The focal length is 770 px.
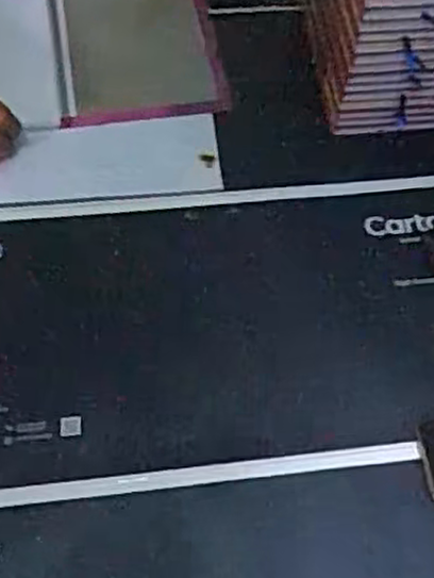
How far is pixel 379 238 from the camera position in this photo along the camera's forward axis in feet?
2.695

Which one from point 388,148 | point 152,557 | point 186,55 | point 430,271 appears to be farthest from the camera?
point 186,55

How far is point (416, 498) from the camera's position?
2.142 ft

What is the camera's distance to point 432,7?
30.42 inches

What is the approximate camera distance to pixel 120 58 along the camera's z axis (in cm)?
110.3

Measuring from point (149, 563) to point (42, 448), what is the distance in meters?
0.135

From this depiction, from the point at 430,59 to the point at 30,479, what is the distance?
1.940ft

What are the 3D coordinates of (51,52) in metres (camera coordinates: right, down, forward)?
(-0.229, -0.327, 1.089)

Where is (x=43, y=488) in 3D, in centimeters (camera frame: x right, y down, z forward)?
(-14.6, 16.8, 64.8)

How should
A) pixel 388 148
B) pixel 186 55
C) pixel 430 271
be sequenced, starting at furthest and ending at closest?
1. pixel 186 55
2. pixel 388 148
3. pixel 430 271

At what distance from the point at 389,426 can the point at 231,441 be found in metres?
0.151

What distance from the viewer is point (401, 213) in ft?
2.732

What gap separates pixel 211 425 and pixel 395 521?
181 millimetres

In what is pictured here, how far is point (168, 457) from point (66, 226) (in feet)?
0.921

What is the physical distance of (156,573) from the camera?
62.6 cm

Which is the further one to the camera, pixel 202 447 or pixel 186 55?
pixel 186 55

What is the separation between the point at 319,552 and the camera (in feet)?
2.075

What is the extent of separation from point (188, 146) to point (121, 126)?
0.081 metres

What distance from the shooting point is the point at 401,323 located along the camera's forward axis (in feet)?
2.590

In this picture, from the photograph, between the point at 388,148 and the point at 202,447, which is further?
the point at 388,148

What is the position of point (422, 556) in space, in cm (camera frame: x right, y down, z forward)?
(17.3, 22.4, 63.2)

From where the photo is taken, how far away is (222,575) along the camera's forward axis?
24.73 inches

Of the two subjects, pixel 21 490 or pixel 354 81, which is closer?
pixel 21 490
